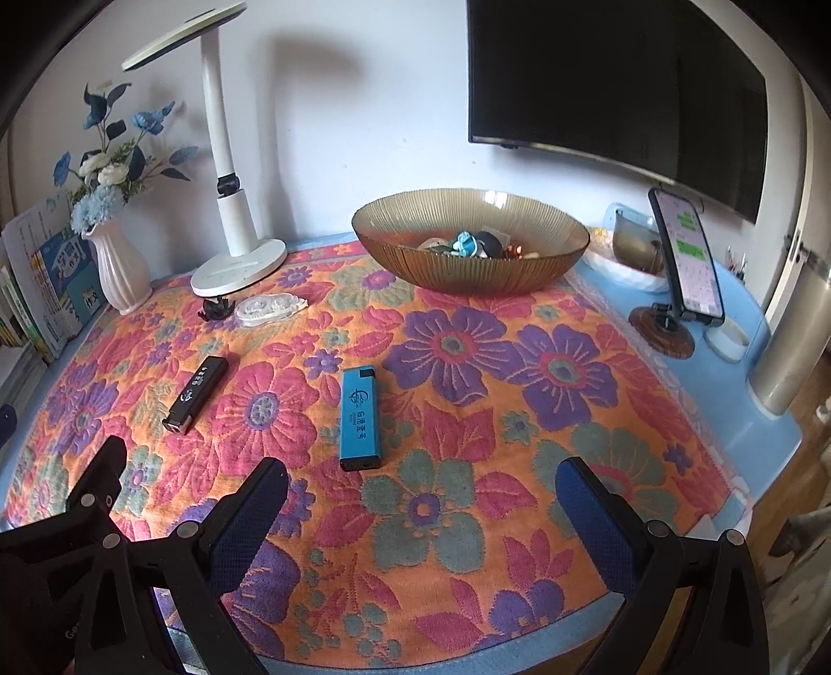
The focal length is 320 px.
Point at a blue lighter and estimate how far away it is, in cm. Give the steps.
Pixel: (359, 418)
Edges: (340, 419), (379, 417)
Size in the image = sqrt((379 - 340)^2 + (419 - 417)^2) = 39 px
Real size: about 2.5 cm
Distance from the camera = focal length * real size / size in the image = 320 * 2.5 / 39 = 20.5 cm
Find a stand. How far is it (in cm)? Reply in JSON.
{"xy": [661, 334], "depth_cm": 27.8}
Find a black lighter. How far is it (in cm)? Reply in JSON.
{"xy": [197, 387], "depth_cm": 22.2}
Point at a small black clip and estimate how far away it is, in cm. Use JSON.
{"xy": [216, 308], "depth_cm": 31.1}
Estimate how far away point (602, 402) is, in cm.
21.4
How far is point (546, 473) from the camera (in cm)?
17.7
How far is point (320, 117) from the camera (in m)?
0.38
